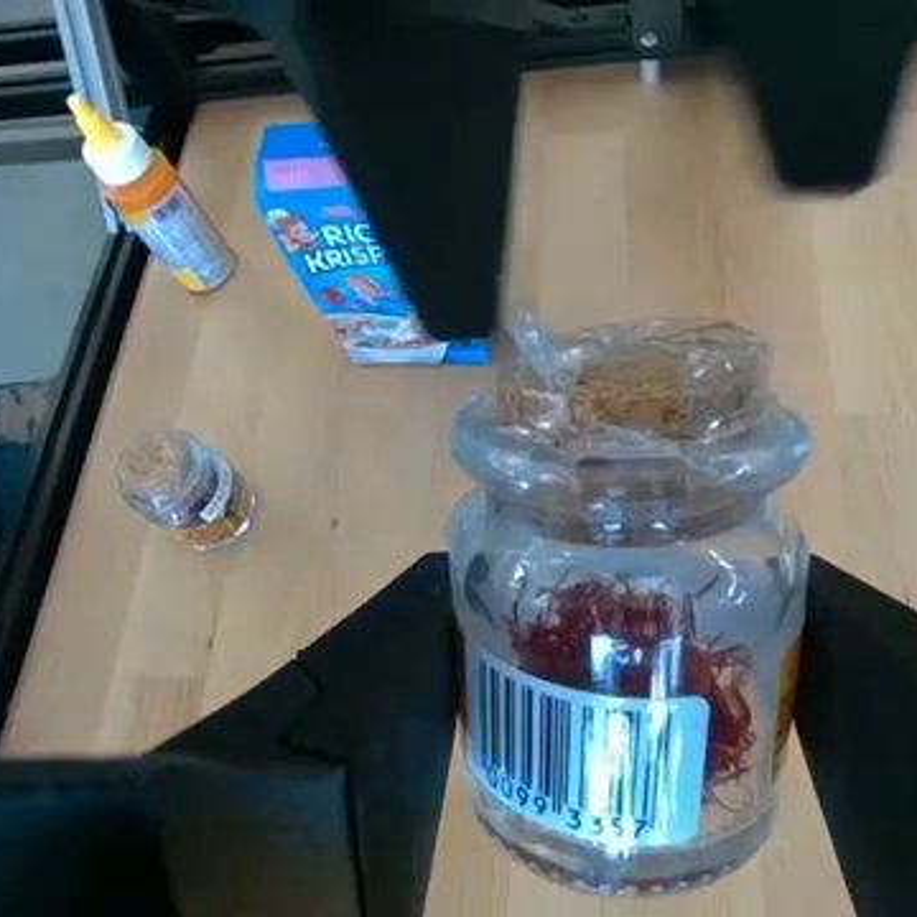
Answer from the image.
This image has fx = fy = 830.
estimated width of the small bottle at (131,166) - 0.03 m
